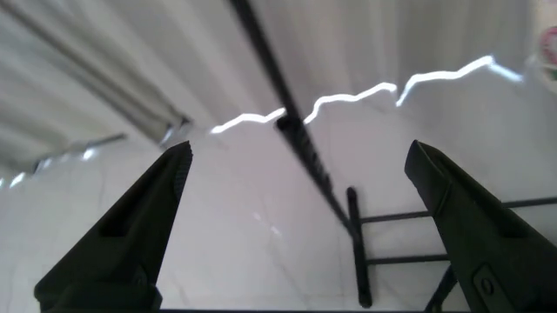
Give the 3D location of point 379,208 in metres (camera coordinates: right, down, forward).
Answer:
(0.376, 0.178, 1.027)

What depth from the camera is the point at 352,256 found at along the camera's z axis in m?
0.983

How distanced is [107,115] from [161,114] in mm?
244

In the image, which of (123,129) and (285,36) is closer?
(285,36)

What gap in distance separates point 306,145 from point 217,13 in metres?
0.729

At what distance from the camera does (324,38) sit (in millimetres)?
1043

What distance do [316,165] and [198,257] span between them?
0.889 m

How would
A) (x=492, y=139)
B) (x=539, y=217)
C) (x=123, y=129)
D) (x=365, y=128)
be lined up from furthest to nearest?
(x=123, y=129) > (x=365, y=128) > (x=492, y=139) > (x=539, y=217)

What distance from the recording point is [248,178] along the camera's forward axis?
4.233 ft

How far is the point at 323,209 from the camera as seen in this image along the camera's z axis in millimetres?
1100

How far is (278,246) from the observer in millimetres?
1094

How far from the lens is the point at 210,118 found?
1420mm

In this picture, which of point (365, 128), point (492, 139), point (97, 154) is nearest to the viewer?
point (492, 139)

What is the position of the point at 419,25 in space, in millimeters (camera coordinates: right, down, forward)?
(511, -476, 989)

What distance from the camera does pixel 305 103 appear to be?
50.70 inches

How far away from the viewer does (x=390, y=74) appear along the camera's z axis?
46.30 inches

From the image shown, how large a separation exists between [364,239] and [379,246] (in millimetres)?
53

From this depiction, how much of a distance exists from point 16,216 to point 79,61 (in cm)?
130.1

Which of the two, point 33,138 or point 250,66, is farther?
point 33,138

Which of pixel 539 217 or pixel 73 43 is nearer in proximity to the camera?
pixel 539 217

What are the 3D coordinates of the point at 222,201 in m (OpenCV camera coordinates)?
(-0.242, 0.190, 1.285)

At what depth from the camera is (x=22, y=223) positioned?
1.720 m

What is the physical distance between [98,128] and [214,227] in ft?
3.094
